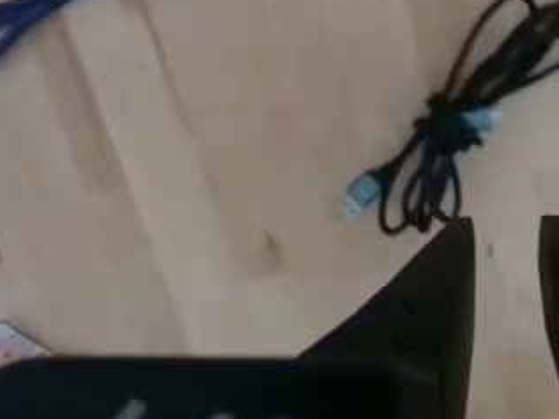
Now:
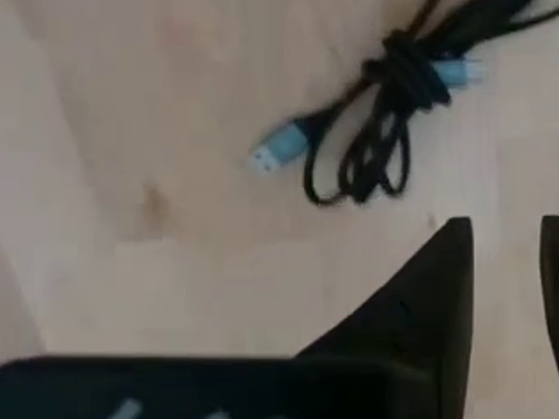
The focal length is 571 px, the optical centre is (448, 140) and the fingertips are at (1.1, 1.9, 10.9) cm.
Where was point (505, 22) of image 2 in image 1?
[519, 76]
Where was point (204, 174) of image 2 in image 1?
[305, 219]
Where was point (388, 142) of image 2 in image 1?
[438, 179]
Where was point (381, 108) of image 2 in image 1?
[429, 154]
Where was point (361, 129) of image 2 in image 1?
[416, 172]
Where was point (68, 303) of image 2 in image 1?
[214, 327]
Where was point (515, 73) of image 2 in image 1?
[541, 116]
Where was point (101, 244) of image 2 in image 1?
[236, 282]
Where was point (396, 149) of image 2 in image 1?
[448, 186]
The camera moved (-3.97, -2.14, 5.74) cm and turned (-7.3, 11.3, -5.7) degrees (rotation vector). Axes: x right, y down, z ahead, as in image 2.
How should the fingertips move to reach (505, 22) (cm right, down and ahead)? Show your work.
Match in image 1: (519, 76)
Lens distortion: small
Without the rotation = (519, 76) rotated by (7.3, -11.3, 5.7) degrees = (416, 3)
Shift in x = 416 - 505 = -89 px
Pixels from centre = 416 - 448 = -32 px
Depth = (focal length × move right - pixels from centre × move ahead) / shift = (571 × (-3.97) - (-32) × 5.74) / (-89) = (-2266.87 - (-183.68)) / (-89) = -2083.19 / (-89) = 23.4 cm
Right of the camera = (x - centre x) × depth / focal length = (505 - 448) × 23.4 / 571 = 2.3 cm
Down from the camera = (y - centre y) × depth / focal length = (22 - 140) × 23.4 / 571 = -4.8 cm
Offset = (right, down, depth) - fingertips = (2.3, -4.8, 23.4) - (1.1, 1.9, 10.9) = (1.2, -6.7, 12.5) cm
Between the fingers? no
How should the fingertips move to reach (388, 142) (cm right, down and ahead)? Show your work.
Match in image 1: (438, 179)
Lens distortion: small
Without the rotation = (438, 179) rotated by (7.3, -11.3, 5.7) degrees = (323, 99)
Shift in x = 323 - 388 = -65 px
Pixels from centre = 323 - 448 = -125 px
Depth = (focal length × move right - pixels from centre × move ahead) / shift = (571 × (-3.97) - (-125) × 5.74) / (-65) = (-2266.87 - (-717.5)) / (-65) = -1549.37 / (-65) = 23.8 cm
Right of the camera = (x - centre x) × depth / focal length = (388 - 448) × 23.8 / 571 = -2.5 cm
Down from the camera = (y - centre y) × depth / focal length = (142 - 140) × 23.8 / 571 = 0.1 cm
Offset = (right, down, depth) - fingertips = (-2.5, 0.1, 23.8) - (1.1, 1.9, 10.9) = (-3.6, -1.8, 12.9) cm
Between the fingers? no
